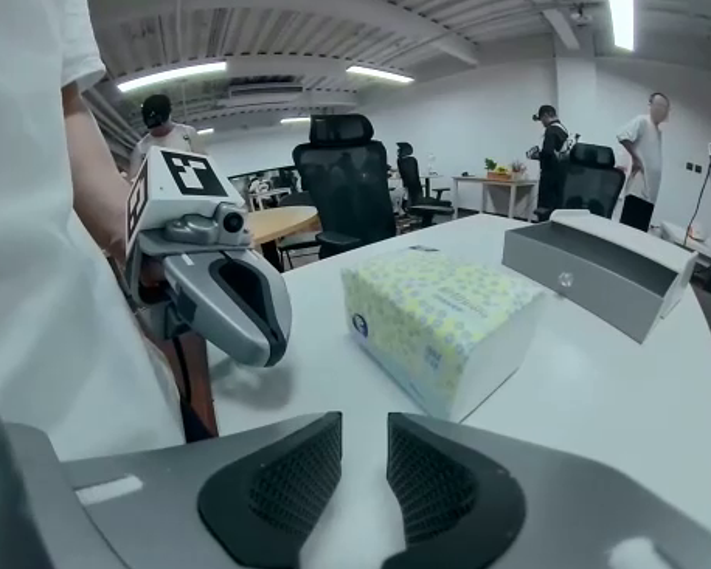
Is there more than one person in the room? Yes, several people can be seen in the room.
What distance is the pack at (440, 309) from the camera at, in centimeters? About 12.2 cm
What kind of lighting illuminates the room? The room is lit by bright, long strip lights on the ceiling.
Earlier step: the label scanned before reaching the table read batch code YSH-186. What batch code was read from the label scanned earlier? YSH-186
How far does the point at (441, 259) sit from the pack at (440, 309), in centimeters? About 6.3 cm
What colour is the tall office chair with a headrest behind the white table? The office chair is black.
